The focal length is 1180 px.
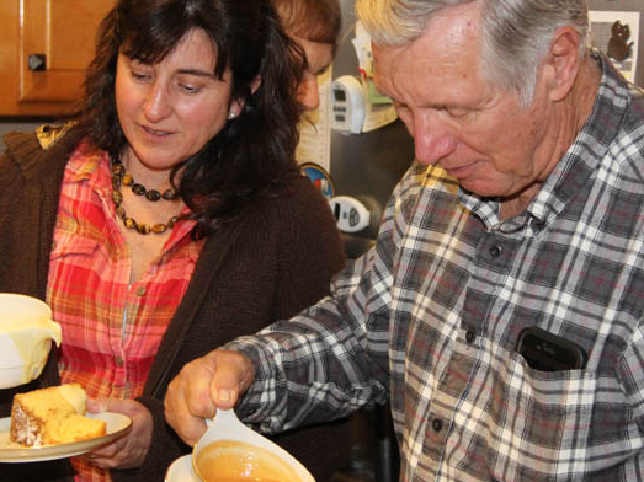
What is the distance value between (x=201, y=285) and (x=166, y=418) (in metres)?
0.25

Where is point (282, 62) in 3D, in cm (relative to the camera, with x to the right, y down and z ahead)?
(-6, -26, 170)

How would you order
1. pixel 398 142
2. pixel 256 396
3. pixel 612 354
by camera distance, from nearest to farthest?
pixel 612 354 → pixel 256 396 → pixel 398 142

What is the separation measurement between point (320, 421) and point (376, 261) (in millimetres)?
211

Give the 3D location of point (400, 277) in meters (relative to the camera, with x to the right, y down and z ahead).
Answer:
(0.09, 0.04, 1.37)

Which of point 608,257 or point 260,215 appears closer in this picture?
point 608,257

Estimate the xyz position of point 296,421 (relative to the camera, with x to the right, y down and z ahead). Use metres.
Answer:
(-0.03, 0.22, 1.42)

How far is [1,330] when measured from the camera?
1.35 m

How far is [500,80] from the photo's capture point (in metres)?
1.12

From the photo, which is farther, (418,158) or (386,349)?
(386,349)

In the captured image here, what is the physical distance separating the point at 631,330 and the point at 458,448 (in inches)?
9.3

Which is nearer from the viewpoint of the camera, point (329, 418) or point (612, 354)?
point (612, 354)

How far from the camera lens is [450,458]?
125 cm

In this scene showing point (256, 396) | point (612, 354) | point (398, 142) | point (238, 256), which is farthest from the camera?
point (398, 142)

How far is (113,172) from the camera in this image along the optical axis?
1704 millimetres

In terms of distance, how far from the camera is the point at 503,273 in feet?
4.06

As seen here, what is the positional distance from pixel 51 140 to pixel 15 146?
0.05 m

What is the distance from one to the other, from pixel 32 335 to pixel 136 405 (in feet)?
0.55

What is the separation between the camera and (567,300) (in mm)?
1158

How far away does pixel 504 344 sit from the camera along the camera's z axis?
1.21 m

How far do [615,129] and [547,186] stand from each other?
0.28ft

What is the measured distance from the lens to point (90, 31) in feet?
9.35

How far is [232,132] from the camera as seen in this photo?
5.64 ft
